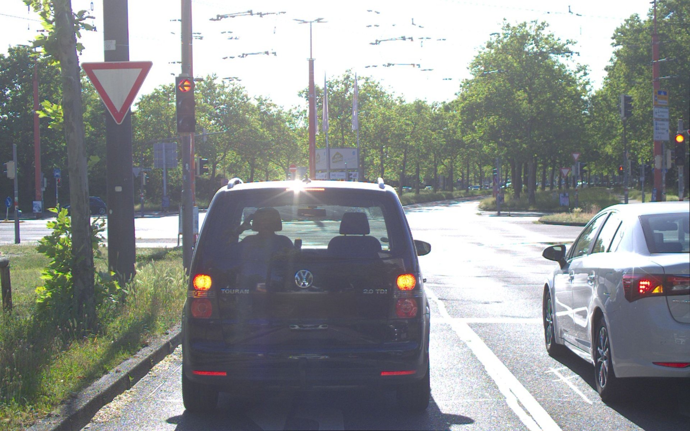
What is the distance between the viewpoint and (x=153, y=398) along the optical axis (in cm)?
934

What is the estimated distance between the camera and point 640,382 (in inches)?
332

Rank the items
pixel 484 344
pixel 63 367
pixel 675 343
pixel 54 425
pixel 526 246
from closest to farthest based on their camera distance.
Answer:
pixel 54 425
pixel 675 343
pixel 63 367
pixel 484 344
pixel 526 246

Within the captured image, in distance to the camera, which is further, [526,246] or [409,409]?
[526,246]

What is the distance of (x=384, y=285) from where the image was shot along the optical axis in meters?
8.01

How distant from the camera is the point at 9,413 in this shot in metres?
7.59

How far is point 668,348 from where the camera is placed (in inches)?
322

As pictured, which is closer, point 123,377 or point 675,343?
point 675,343

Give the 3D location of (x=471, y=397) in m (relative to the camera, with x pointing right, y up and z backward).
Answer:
(0.98, -1.41, -9.37)

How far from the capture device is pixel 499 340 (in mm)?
13024

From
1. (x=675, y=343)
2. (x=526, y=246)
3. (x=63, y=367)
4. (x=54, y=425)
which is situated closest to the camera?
(x=54, y=425)

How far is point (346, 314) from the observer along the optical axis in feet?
26.6

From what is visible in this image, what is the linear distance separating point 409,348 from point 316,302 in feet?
2.24

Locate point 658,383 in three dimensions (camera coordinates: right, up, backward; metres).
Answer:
(2.13, -1.16, -8.30)

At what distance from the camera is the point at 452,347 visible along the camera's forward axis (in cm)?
1243

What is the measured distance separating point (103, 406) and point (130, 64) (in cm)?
687

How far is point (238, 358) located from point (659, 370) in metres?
2.80

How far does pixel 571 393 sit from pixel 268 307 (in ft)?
9.73

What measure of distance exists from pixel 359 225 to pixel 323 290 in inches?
21.5

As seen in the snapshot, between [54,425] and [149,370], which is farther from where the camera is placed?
[149,370]

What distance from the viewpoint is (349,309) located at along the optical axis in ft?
26.6

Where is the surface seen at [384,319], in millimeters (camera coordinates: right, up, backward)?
(274, -704, -8044)

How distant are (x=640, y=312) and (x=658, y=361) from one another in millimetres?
350
